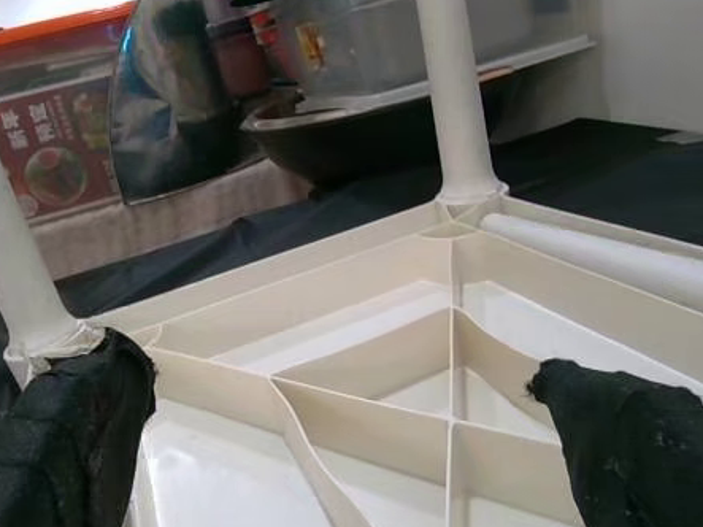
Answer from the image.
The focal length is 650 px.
Query: Depth estimate for the spot at pixel 689,338, please.
a: 28.9 centimetres
b: 20.3 centimetres
Result: a: 28.9 centimetres
Query: depth from camera for the spot at pixel 232,434
a: 46.6 centimetres
b: 95.1 centimetres
c: 32.6 centimetres
d: 66.5 centimetres
Result: c: 32.6 centimetres
Query: Please compare the spot at pixel 75,151 and the spot at pixel 318,38 and say which is nearer to the camera.
a: the spot at pixel 75,151
b: the spot at pixel 318,38
Result: b: the spot at pixel 318,38
Query: The spot at pixel 622,254 or the spot at pixel 481,232: which one is farther away from the camera?
a: the spot at pixel 481,232
b: the spot at pixel 622,254
Result: a: the spot at pixel 481,232
Query: The spot at pixel 210,454 — depth?
a: 15.8 centimetres
b: 31.4 centimetres
c: 7.9 centimetres
Result: b: 31.4 centimetres
